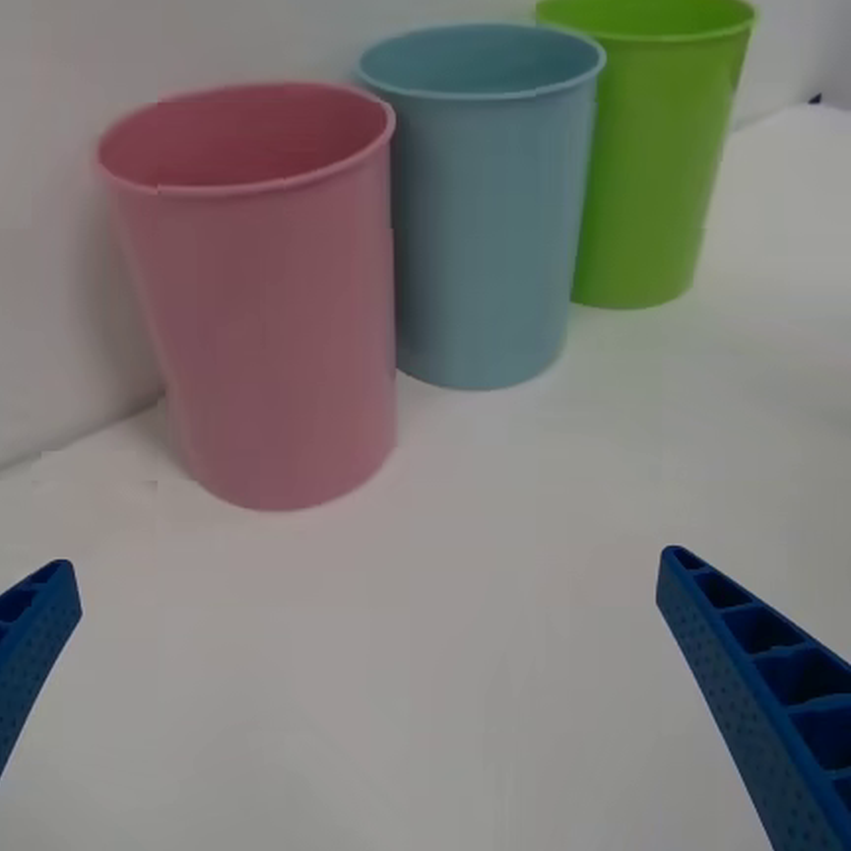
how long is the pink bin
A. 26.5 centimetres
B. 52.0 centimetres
A. 26.5 centimetres
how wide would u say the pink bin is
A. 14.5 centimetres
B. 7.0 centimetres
A. 14.5 centimetres
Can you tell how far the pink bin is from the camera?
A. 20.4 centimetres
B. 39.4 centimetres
B. 39.4 centimetres
